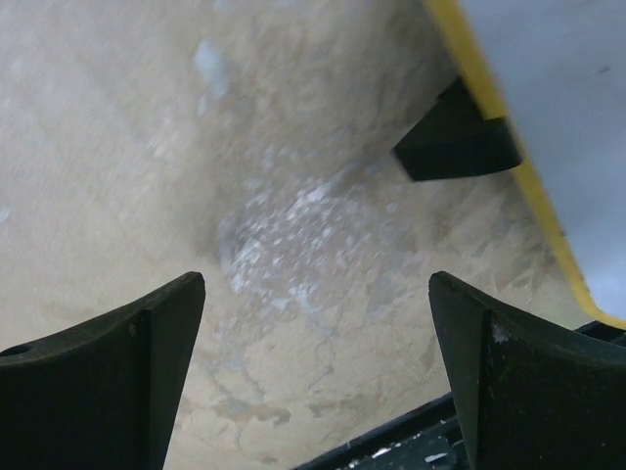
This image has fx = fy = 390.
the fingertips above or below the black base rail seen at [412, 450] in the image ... Above.
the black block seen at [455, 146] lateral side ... Right.
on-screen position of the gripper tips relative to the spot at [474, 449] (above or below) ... Above.
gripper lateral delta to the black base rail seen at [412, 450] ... Right: 6.7 centimetres.
